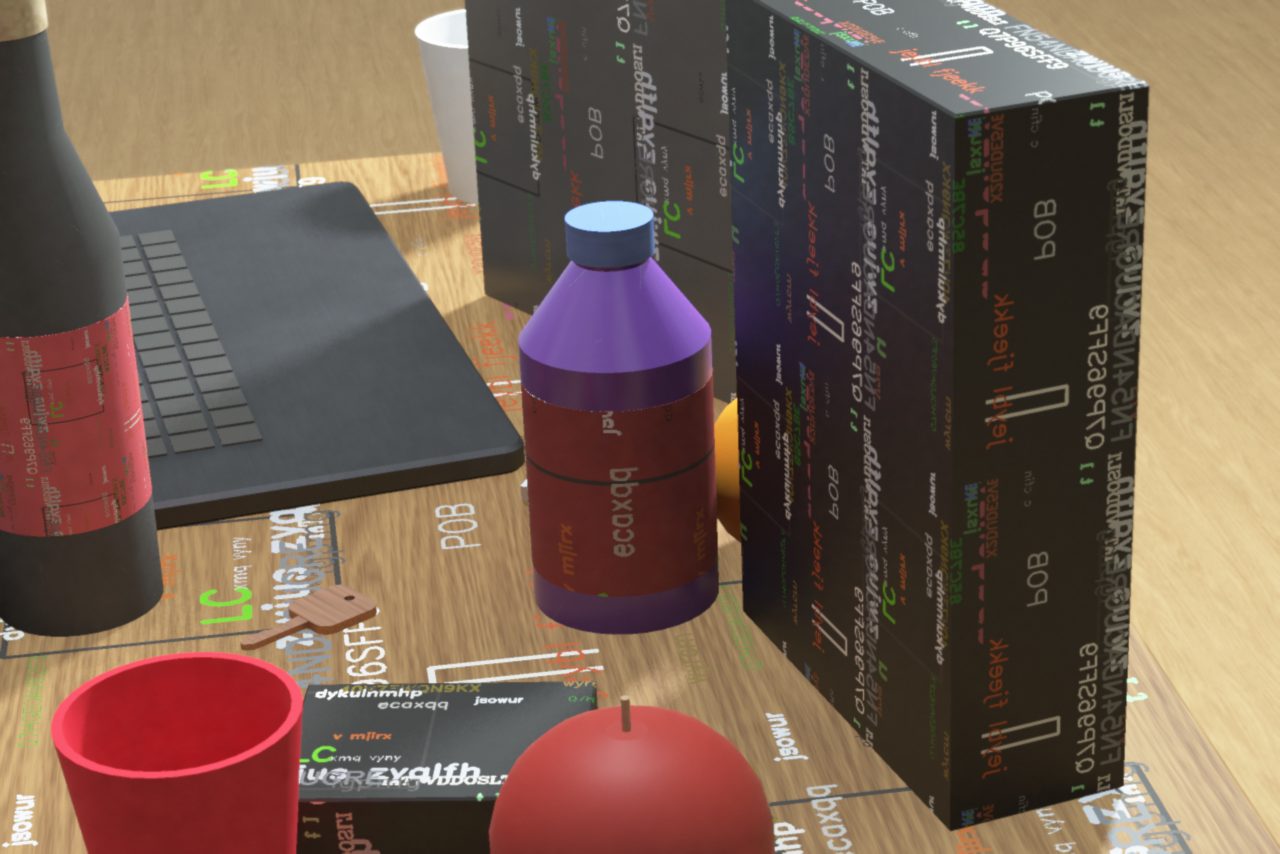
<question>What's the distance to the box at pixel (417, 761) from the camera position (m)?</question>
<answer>About 0.834 meters</answer>
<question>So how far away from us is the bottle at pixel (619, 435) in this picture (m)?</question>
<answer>About 0.931 meters</answer>
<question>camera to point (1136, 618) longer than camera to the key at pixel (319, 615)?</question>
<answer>Yes</answer>
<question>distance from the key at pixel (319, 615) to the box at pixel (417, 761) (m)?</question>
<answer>About 0.154 meters</answer>
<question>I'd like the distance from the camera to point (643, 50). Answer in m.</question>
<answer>About 1.117 meters</answer>
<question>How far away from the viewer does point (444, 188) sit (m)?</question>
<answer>About 1.408 meters</answer>
